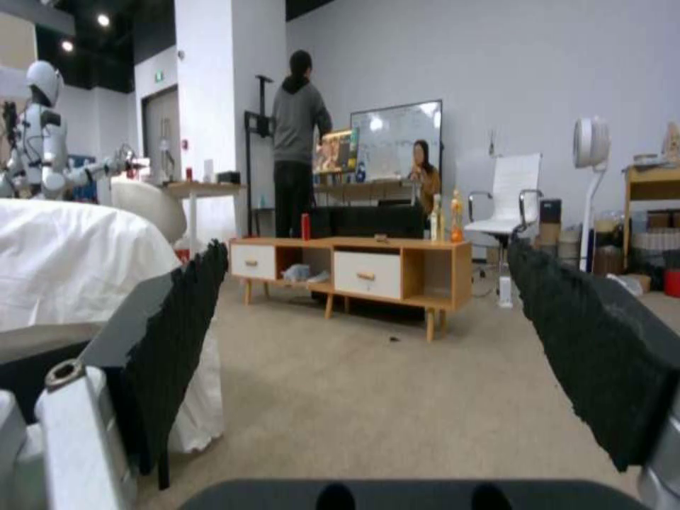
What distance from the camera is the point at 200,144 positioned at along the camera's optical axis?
4.521 meters

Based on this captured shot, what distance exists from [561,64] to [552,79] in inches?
5.03

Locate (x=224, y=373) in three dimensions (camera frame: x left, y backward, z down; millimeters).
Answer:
(501, -1459, 388)

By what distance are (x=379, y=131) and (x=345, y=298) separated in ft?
9.816

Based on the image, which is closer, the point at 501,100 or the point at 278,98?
the point at 278,98

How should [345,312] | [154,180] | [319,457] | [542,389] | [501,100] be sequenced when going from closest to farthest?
[319,457] < [542,389] < [345,312] < [154,180] < [501,100]

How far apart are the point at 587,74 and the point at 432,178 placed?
177.2 centimetres

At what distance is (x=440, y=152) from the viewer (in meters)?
4.459

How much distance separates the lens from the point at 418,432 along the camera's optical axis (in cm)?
105.7

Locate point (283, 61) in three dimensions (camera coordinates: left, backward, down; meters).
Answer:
(0.821, -4.782, -1.981)

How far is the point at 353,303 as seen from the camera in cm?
238.4

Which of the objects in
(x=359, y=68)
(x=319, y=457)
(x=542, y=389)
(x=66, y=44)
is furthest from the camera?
(x=66, y=44)

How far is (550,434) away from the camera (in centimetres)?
103.0

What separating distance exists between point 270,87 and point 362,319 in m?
3.303

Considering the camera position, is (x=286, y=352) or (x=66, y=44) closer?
(x=286, y=352)

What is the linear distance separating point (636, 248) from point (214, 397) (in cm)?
342.6

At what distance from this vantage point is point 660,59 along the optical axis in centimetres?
326.8

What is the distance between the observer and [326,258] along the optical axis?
228.2cm

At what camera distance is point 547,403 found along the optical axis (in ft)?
3.906

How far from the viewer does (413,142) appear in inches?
182.21

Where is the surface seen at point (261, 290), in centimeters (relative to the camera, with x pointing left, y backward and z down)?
(70.4, -296.8, 24.6)

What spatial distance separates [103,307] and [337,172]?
114.62 inches

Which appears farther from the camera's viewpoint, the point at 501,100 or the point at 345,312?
the point at 501,100
